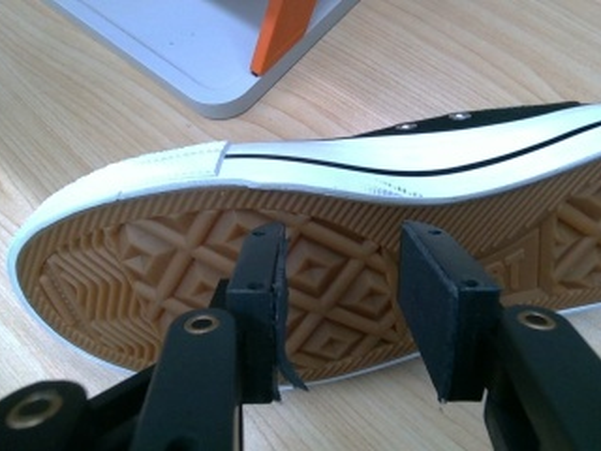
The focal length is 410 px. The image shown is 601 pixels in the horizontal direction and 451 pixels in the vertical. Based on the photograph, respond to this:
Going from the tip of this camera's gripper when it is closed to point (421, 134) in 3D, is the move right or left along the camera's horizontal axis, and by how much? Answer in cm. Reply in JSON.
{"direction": "right", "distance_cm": 3.0}

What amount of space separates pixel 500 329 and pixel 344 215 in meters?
0.058

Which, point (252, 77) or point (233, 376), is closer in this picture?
point (233, 376)

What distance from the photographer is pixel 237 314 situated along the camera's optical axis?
7.2 centimetres

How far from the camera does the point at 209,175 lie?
113mm

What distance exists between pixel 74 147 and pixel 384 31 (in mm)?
182

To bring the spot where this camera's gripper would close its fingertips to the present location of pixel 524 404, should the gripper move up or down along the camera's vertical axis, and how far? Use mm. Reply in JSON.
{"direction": "down", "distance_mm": 20}

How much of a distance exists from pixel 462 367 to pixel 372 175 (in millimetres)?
62

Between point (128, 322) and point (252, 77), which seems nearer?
point (128, 322)

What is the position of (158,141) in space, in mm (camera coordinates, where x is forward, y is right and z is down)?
(214, -74, -44)

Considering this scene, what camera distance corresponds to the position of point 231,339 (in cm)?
6.5

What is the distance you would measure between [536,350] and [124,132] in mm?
214

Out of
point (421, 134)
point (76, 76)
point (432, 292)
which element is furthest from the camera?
point (76, 76)

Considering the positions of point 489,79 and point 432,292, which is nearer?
point 432,292

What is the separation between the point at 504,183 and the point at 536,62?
145mm

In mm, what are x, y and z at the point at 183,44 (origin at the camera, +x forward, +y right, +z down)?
(222, -64, -98)

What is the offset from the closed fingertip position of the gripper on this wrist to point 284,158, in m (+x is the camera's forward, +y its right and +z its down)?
(0.007, -0.016, -0.026)

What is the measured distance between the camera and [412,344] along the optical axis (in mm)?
146

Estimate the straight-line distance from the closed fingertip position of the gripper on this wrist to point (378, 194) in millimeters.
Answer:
19

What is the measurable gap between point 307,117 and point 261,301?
160 millimetres

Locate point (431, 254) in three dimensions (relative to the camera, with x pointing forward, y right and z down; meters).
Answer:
(0.083, 0.027, 0.006)

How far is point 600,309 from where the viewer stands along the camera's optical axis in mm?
173

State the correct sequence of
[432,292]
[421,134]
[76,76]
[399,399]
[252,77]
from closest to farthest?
1. [432,292]
2. [421,134]
3. [399,399]
4. [252,77]
5. [76,76]

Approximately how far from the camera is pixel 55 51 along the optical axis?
23.9 cm

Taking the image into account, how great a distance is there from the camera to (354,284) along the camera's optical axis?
13.1cm

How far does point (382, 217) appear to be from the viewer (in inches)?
4.71

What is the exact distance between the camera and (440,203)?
4.69 inches
